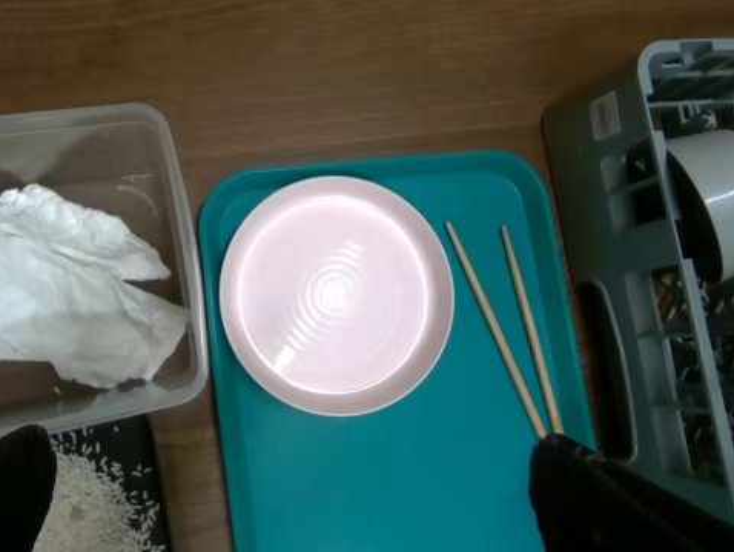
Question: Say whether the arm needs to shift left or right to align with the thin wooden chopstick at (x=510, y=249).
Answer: Right

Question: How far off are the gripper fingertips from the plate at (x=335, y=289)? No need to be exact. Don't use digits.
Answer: Thirty-one centimetres

